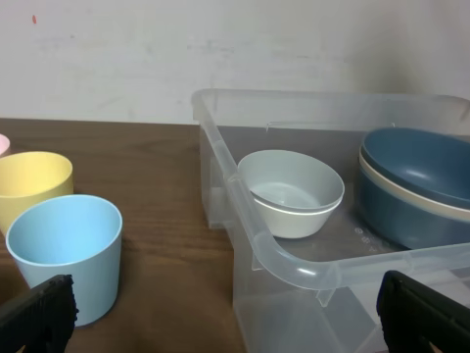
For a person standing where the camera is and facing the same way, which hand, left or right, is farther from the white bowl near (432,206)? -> left
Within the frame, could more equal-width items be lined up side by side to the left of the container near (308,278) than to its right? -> yes
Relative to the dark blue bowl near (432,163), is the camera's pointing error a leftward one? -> yes
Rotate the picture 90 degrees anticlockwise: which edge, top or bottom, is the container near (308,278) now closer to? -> top
